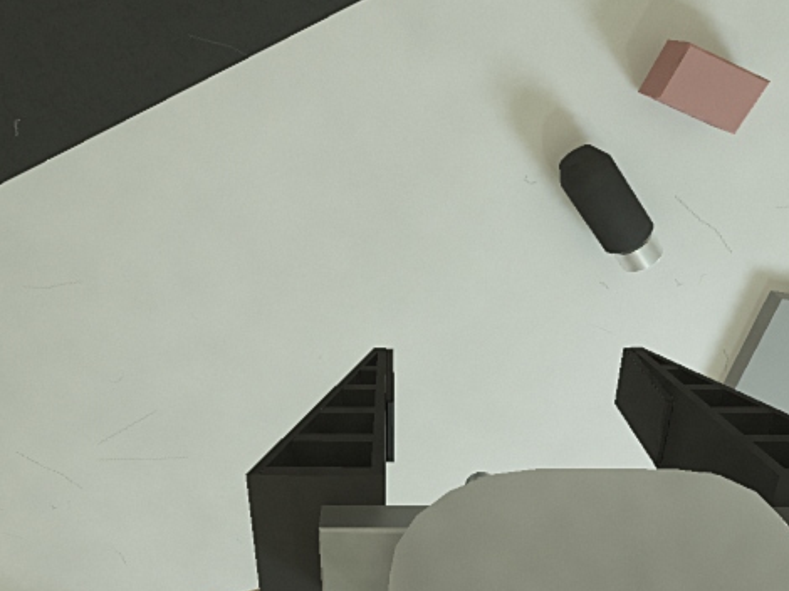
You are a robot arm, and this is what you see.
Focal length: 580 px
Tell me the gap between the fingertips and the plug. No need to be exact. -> 9 cm
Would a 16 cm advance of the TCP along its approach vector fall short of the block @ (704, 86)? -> no
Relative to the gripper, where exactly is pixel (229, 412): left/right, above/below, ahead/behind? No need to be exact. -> 11 cm to the left; 8 cm down; 10 cm forward
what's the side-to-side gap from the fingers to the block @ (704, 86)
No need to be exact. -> 7 cm to the right
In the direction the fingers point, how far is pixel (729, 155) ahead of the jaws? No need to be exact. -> 9 cm
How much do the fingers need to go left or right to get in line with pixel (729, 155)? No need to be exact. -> 10 cm to the right
